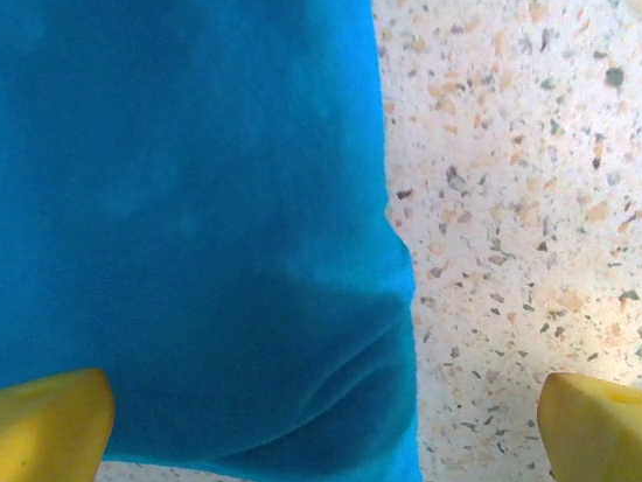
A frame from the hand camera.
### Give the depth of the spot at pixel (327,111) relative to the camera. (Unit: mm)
88

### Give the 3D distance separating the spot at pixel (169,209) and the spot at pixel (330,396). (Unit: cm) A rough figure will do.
6

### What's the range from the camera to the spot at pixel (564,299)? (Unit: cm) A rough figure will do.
10

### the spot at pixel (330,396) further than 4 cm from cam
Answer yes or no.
Yes.

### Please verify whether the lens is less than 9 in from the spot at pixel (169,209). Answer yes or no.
Yes.

